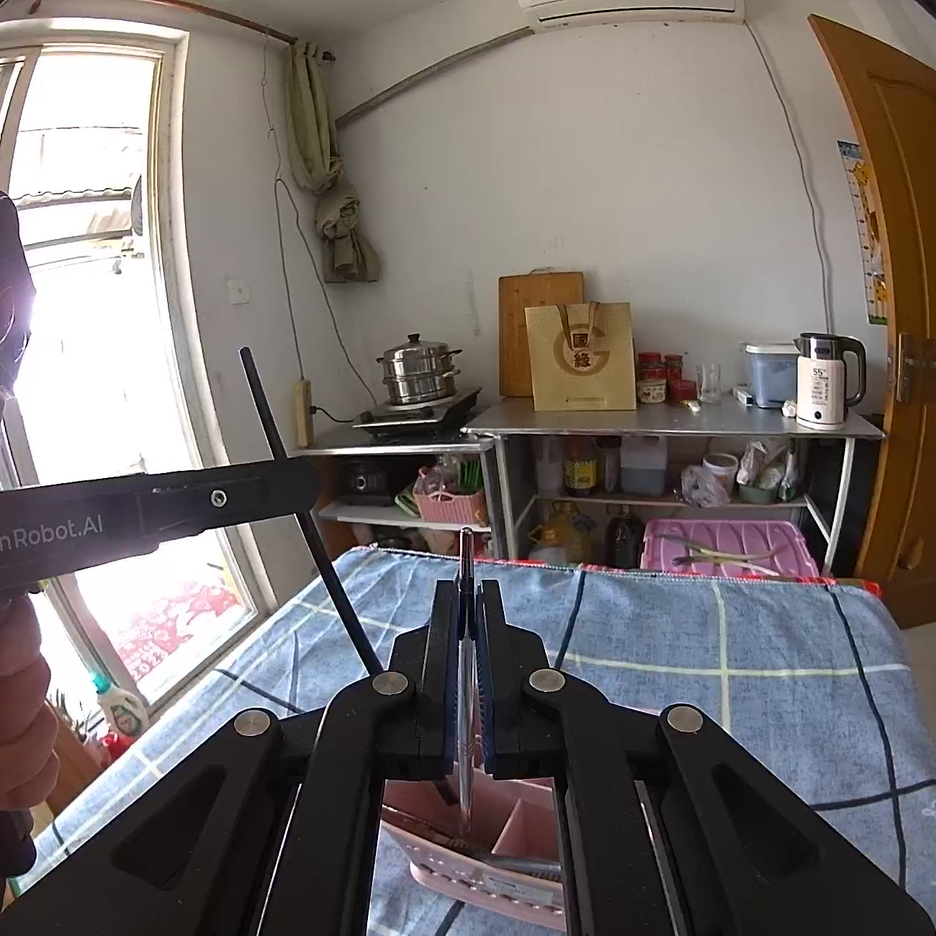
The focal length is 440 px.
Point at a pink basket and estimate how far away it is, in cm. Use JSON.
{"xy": [438, 508], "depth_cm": 135.7}
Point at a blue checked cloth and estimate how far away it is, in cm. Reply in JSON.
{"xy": [802, 671], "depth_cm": 30.5}
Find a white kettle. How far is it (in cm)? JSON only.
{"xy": [822, 407], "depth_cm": 81.3}
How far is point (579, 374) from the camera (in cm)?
123.4
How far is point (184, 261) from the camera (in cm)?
101.9
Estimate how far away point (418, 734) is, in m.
0.07
